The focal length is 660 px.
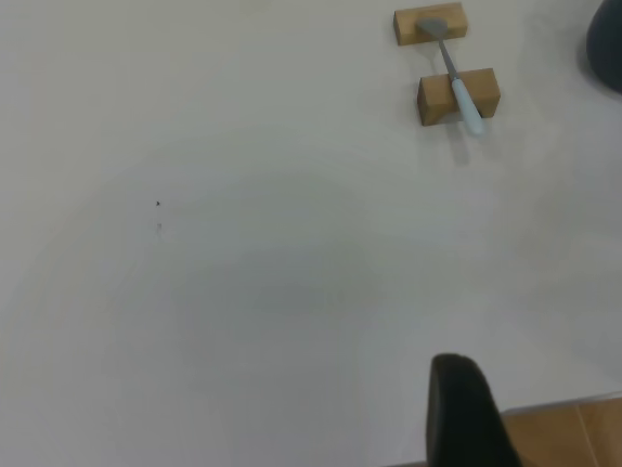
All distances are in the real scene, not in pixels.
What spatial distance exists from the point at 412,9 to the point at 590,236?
262mm

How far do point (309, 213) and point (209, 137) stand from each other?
118mm

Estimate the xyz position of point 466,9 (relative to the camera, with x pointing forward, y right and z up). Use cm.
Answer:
(63.6, 14.7, 21.2)

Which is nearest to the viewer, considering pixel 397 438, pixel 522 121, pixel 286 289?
pixel 397 438

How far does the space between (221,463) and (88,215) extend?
23.4 cm

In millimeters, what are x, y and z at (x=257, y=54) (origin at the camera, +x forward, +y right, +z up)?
(624, -50, 166)

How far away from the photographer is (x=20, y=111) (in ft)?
1.994

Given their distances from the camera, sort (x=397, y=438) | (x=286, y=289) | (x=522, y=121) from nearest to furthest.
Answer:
(x=397, y=438)
(x=286, y=289)
(x=522, y=121)

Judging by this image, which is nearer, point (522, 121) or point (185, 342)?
point (185, 342)

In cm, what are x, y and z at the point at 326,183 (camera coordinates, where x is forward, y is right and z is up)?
(55.5, 1.3, 4.2)

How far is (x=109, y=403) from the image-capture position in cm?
47.9

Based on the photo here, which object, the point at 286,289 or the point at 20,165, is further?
the point at 20,165

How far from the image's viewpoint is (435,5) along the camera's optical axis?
0.618 m

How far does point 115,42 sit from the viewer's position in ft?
2.101

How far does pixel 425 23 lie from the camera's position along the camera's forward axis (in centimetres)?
60.5

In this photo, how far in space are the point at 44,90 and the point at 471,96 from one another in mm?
382

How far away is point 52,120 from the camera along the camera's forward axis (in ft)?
1.972

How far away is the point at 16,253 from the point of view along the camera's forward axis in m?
0.541

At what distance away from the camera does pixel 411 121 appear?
1.901 ft

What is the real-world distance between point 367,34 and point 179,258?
0.278 meters

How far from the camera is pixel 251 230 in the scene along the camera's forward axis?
0.538 metres

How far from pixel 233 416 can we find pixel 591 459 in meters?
1.197
